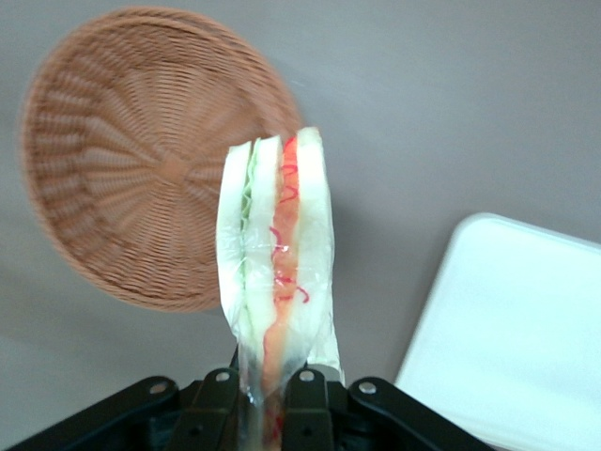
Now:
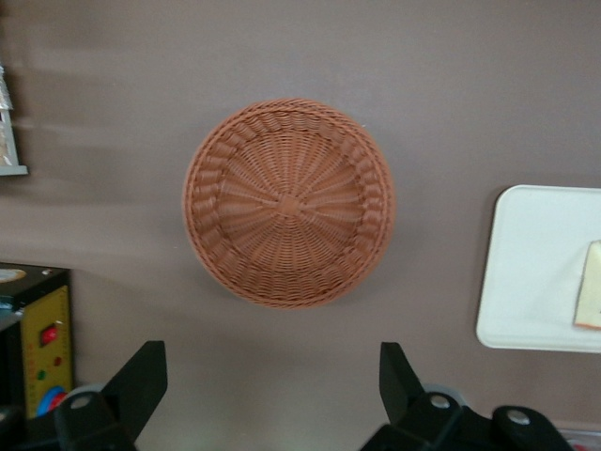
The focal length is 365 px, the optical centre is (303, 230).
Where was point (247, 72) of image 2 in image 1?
out of view
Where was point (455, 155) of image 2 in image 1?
[415, 156]
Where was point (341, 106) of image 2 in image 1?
[272, 50]
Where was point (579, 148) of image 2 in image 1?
[586, 188]
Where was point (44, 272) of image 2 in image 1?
out of view
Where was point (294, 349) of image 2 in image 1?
[154, 359]
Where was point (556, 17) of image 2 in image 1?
out of view
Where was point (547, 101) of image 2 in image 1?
[558, 111]
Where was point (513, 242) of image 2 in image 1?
[465, 293]
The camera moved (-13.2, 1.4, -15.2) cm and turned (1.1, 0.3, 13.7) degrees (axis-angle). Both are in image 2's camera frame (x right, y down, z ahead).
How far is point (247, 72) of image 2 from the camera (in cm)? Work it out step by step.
In image 1: out of view, so can't triangulate
Depth by eye ≈ 52.2 cm
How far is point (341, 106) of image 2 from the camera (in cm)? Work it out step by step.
In image 1: (272, 50)
Lens distortion: small
With the camera's turn undone = (272, 50) rotated by (-1.1, -0.3, -13.7) degrees = (230, 71)
Parallax in x = 230 - 341 = -111 px
Pixels from centre = 230 - 303 = -73 px
Depth = (focal length × move right - pixels from centre × move ahead) / parallax = (365 × (-13.2) - (-73) × (-15.2)) / (-111) = (-4818 - 1109.6) / (-111) = -5927.6 / (-111) = 53.4 cm
